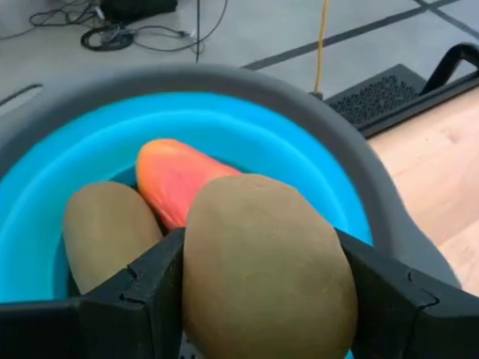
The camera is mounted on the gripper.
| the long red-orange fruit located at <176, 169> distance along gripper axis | 7.2 cm |
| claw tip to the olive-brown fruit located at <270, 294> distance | 3.8 cm |
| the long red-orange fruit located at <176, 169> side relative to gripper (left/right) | Left |
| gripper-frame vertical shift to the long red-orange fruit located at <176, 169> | Up 0.2 cm |
